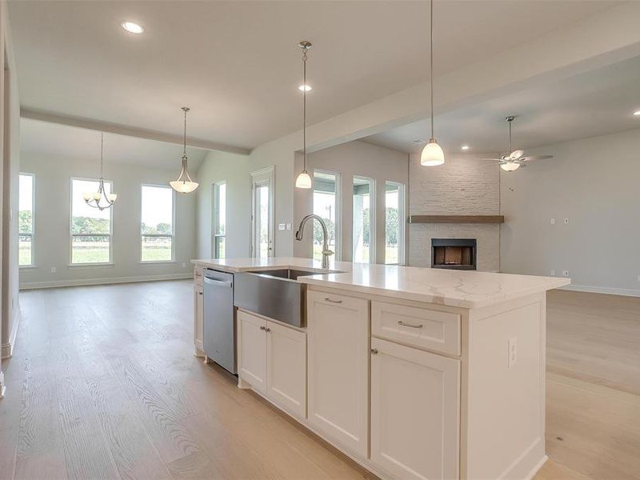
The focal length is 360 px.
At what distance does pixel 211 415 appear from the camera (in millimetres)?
2263

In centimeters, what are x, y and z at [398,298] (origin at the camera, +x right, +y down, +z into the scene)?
(33, 25, 150)

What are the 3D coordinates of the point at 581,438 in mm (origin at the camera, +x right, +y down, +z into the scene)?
(1465, 1110, 1970)

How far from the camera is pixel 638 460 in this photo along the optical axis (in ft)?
5.79

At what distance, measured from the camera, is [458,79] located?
11.9 feet

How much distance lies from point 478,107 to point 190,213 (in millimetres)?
7477

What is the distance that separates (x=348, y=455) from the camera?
71.2 inches

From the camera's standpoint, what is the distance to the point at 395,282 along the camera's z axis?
1.74 metres

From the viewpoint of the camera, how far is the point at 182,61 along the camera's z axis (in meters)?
3.51

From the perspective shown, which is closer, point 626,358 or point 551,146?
point 626,358

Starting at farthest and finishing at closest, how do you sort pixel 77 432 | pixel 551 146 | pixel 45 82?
1. pixel 551 146
2. pixel 45 82
3. pixel 77 432

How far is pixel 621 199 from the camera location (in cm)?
637

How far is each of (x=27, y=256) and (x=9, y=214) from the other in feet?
17.8

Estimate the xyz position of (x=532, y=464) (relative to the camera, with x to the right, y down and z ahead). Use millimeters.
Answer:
(1010, 1066, 1674)

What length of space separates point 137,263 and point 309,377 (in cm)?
814

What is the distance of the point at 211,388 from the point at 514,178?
7533 mm

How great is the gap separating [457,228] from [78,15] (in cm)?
730

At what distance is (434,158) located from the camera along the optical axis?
2318 mm

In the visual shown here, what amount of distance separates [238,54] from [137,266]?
7.00 metres

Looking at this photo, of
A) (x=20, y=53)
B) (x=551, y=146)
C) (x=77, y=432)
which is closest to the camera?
(x=77, y=432)

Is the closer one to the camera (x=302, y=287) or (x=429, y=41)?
(x=302, y=287)

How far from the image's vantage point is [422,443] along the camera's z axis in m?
1.42

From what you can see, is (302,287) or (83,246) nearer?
(302,287)
